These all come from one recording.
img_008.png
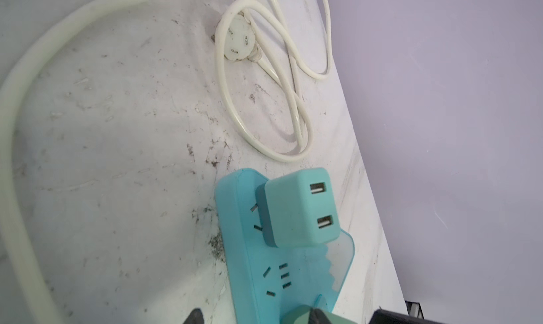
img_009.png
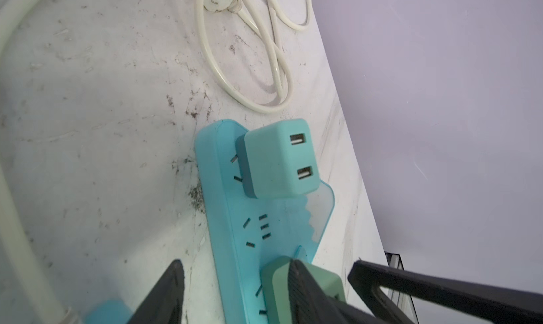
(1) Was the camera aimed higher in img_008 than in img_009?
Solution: yes
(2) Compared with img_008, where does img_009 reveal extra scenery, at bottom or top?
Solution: bottom
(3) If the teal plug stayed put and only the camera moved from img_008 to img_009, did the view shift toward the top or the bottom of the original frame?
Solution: the bottom
